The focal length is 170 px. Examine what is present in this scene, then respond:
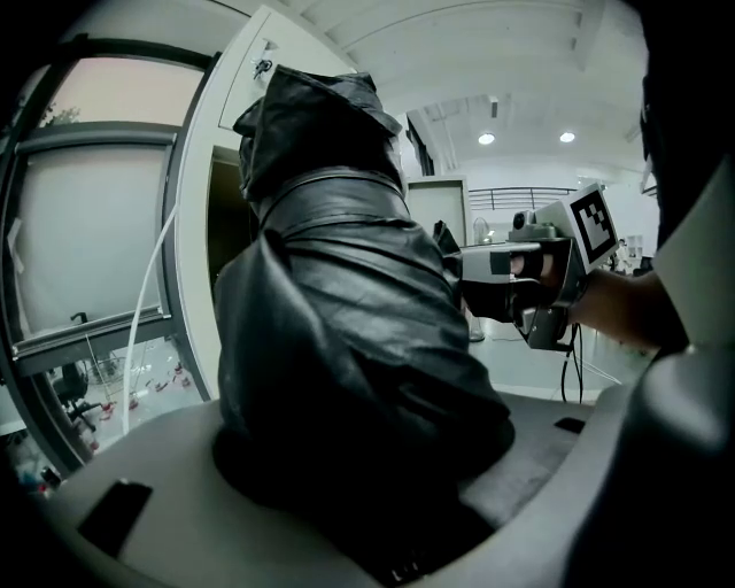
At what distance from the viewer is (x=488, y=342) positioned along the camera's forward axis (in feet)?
5.695

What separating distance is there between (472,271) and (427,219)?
0.219m

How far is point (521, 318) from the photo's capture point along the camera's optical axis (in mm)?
139

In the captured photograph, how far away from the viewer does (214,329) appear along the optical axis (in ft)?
0.549

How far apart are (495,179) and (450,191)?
23.508ft

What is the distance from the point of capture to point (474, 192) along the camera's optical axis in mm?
5126

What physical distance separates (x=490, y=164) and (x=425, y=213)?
738.0cm

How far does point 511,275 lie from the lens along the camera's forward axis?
124 mm

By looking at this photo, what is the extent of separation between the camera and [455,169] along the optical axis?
513.6 cm

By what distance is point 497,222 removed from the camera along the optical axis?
199.11 inches

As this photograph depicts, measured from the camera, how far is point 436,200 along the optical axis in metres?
0.304

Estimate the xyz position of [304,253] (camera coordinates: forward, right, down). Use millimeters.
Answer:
(95, -36, -23)

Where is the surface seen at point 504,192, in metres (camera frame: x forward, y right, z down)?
(4.632, 4.839, -3.579)

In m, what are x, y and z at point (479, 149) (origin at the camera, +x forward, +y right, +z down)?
(4.265, 3.824, -4.921)

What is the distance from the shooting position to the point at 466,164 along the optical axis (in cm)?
488.5

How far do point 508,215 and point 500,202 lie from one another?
53.2 centimetres
